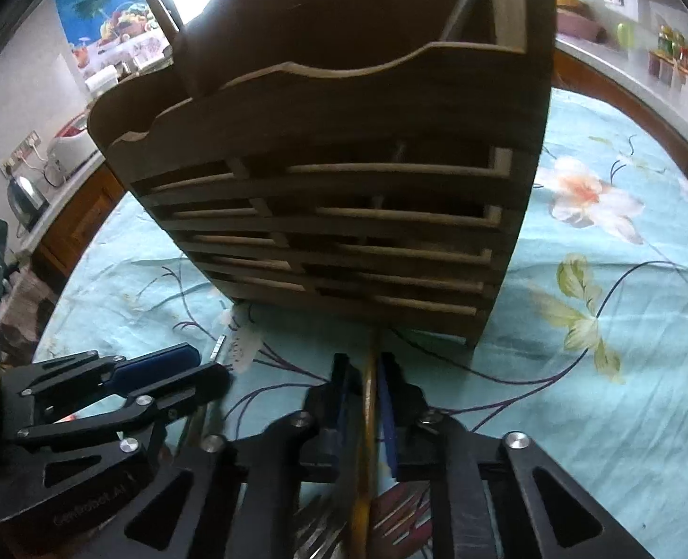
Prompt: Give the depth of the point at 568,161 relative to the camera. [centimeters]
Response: 16.3 cm.

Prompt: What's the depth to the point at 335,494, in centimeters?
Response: The camera is 8.8 cm from the point at 335,494.

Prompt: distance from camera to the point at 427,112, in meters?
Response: I'd say 0.043 m.

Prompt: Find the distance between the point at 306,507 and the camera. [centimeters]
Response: Close to 8.6 cm.

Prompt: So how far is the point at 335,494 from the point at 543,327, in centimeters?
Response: Close to 11.0 cm.

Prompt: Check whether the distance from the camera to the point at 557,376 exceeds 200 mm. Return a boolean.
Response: false

